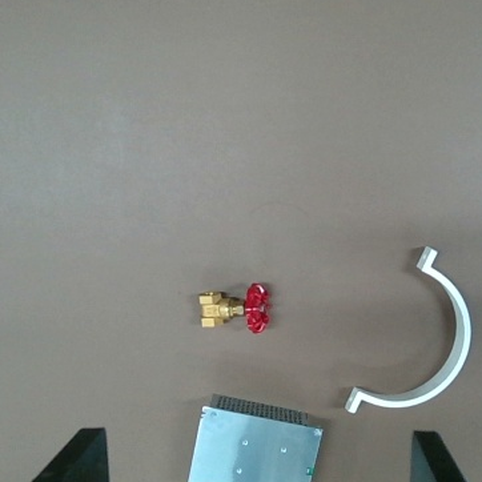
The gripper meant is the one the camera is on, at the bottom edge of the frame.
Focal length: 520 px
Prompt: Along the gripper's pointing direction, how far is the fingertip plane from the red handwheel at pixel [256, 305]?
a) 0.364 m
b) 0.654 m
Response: a

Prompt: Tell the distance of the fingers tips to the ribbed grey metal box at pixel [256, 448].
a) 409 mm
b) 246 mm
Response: a

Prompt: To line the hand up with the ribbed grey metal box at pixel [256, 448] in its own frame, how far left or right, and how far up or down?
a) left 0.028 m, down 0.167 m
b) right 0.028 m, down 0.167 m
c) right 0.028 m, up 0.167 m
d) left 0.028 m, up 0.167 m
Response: a

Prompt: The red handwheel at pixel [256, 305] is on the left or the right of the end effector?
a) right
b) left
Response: b

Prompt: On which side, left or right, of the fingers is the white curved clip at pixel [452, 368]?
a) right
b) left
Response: a

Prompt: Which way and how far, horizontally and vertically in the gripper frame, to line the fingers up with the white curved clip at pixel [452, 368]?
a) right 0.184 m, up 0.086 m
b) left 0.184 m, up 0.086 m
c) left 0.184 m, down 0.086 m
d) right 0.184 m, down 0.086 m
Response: d

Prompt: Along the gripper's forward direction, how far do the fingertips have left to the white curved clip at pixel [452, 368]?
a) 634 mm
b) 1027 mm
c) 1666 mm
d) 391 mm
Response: d

